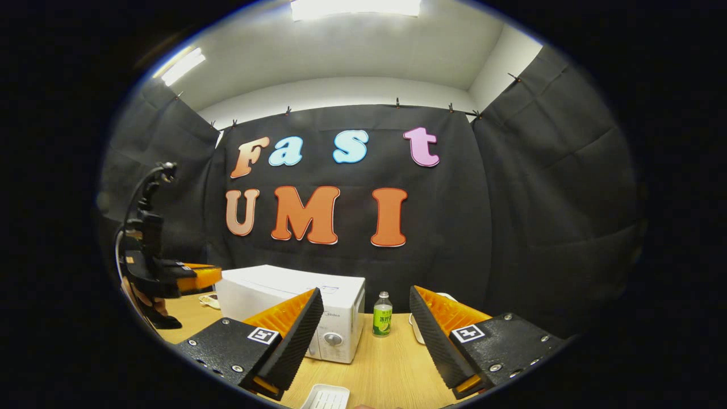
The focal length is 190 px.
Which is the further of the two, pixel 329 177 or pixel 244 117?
pixel 244 117

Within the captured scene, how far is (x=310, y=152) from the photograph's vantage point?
36.24 inches

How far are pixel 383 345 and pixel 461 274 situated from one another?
52.1cm

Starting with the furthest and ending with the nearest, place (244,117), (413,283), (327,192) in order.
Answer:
1. (244,117)
2. (327,192)
3. (413,283)

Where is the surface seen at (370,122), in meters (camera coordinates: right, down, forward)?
(0.029, -0.573, 0.948)

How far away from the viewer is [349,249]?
31.72 inches

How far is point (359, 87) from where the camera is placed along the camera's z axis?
1.431 m

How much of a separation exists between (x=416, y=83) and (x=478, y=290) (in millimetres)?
2179

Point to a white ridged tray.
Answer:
[326,397]

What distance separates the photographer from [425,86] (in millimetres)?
1473

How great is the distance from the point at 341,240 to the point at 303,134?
0.719 m

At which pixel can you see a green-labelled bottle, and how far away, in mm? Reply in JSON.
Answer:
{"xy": [383, 314], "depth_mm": 493}

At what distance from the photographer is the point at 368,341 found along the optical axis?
0.458 meters

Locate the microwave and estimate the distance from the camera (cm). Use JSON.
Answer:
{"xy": [340, 309], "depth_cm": 32.2}

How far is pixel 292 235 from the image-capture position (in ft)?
2.740

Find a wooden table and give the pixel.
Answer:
(391, 369)

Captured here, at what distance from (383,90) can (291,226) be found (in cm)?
165.7

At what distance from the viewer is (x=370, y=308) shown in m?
0.740

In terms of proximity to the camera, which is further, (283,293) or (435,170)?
(435,170)

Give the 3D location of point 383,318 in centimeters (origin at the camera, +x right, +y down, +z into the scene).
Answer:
(6.1, 40.6, 49.1)

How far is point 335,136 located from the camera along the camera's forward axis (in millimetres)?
934
